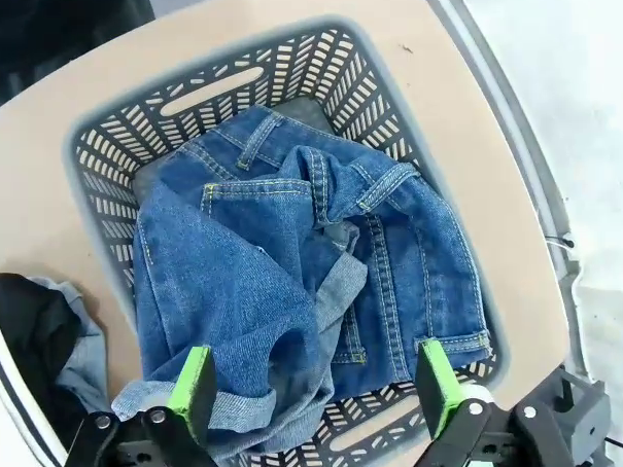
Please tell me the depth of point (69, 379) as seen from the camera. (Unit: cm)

I'd say 26.5 cm.

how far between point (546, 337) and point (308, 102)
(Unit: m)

Best guess: 0.411 m.

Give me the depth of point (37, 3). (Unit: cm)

Its depth is about 29.6 cm.

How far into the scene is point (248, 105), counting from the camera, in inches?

The depth is 12.4 in.

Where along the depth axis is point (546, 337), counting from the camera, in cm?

40.5 cm or so.

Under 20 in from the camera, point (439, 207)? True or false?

true

